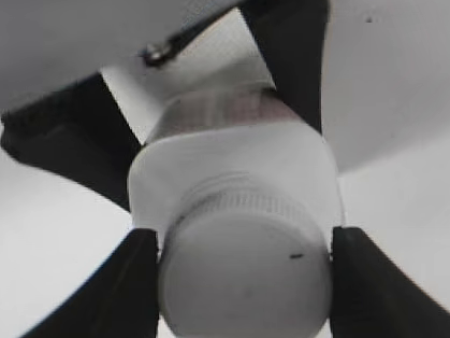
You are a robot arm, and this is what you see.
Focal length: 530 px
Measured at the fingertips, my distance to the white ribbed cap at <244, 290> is 13mm.
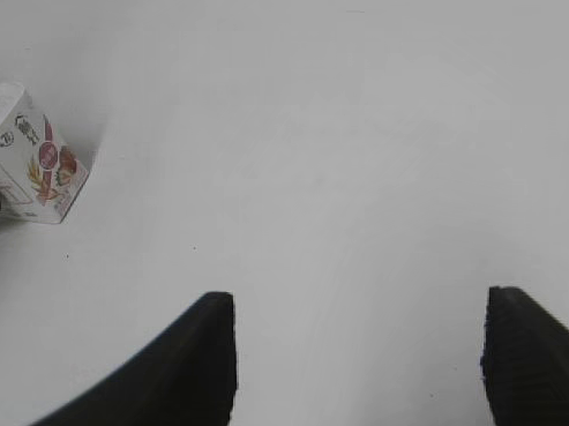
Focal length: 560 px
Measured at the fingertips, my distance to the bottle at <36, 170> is 353mm.
